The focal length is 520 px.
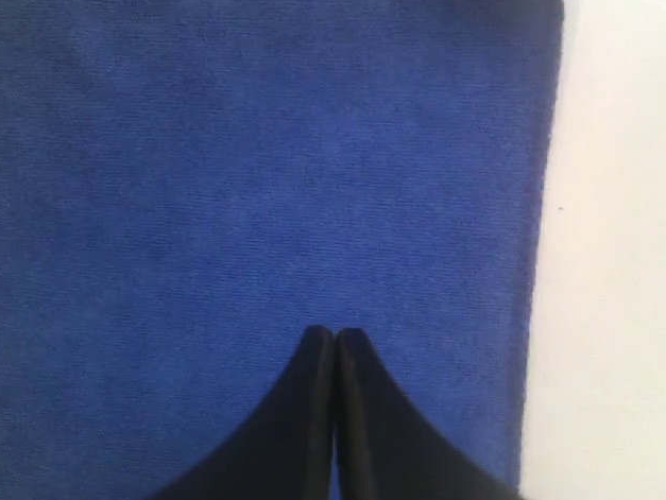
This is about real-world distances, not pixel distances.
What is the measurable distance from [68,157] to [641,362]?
0.666ft

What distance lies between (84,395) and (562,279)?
0.17 meters

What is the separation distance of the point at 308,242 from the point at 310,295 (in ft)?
0.06

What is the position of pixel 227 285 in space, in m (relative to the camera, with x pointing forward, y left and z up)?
(0.180, 0.036, -0.012)

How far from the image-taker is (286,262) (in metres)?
0.18

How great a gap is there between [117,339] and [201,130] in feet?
0.26

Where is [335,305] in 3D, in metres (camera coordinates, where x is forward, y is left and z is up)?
(0.179, -0.001, -0.019)

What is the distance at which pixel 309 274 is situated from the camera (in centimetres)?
17.8

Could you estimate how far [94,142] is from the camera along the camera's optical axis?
17.7 cm

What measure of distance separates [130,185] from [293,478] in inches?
5.49

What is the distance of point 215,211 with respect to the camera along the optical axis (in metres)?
0.18

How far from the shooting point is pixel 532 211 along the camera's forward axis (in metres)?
0.17

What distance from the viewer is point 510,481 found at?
7.16 inches

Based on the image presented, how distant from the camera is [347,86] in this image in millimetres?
170

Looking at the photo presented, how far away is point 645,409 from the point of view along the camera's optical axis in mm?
178

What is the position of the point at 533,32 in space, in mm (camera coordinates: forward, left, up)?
(164, -63, 69)

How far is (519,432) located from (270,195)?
0.12 metres

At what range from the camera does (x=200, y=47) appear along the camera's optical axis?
0.17 metres
